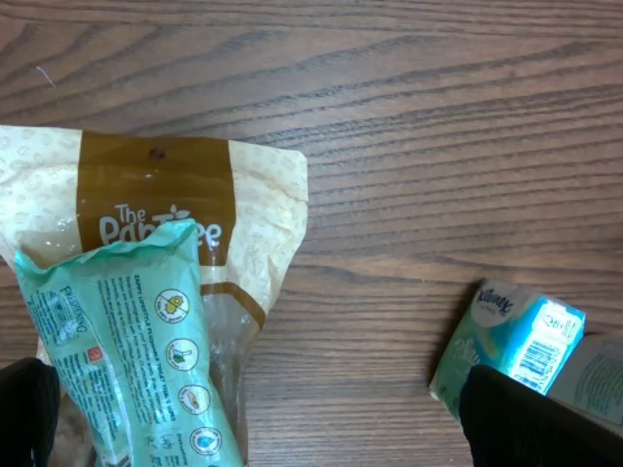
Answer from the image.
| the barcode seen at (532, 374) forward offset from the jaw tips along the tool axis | 7.3cm |
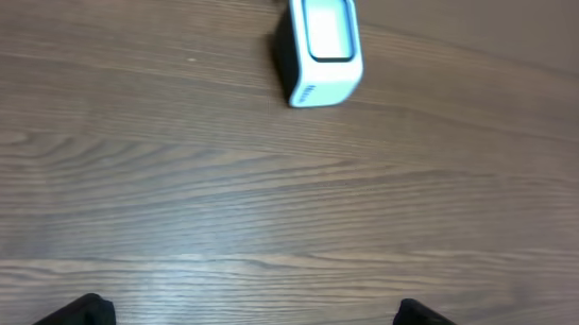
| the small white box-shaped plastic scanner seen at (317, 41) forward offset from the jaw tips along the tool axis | 36.9cm |
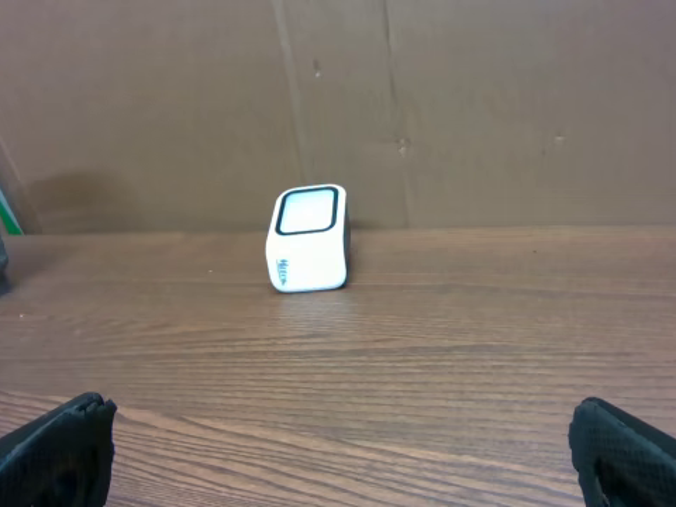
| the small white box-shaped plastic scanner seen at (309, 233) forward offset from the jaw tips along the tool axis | 40.7cm |
